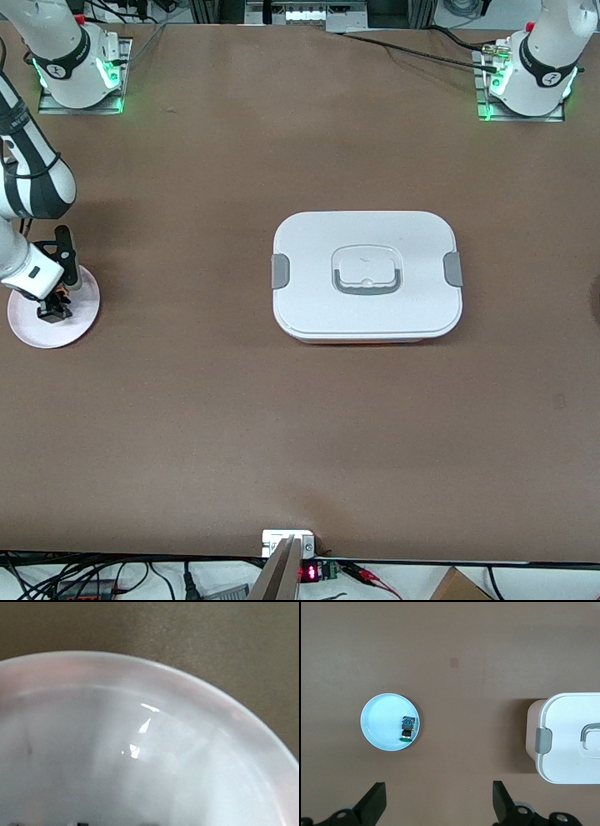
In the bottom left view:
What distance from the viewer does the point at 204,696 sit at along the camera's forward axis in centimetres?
14.4

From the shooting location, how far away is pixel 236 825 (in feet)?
0.53

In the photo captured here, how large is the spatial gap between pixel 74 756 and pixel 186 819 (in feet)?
0.16

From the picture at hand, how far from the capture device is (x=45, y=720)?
0.15m

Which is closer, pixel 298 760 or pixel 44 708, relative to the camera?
pixel 44 708

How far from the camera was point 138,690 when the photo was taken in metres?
0.14

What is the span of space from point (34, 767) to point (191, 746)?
0.194ft

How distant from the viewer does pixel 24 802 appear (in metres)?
0.15

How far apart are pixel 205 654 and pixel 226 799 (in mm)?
55

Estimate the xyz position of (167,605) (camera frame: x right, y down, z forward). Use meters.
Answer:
(0.006, -0.040, 0.152)

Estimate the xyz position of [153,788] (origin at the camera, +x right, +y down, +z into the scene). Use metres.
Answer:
(0.001, 0.028, 0.157)

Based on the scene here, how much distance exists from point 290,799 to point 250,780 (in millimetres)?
15

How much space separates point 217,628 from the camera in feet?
0.51

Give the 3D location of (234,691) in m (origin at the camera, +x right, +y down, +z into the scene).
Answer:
(0.032, -0.009, 0.162)

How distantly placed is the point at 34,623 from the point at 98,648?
2.5 cm

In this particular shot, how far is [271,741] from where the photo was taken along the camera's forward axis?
147mm

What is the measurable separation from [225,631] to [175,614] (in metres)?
0.02

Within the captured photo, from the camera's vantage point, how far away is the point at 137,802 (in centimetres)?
15.7

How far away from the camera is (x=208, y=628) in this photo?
156mm

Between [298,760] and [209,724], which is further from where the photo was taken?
[298,760]
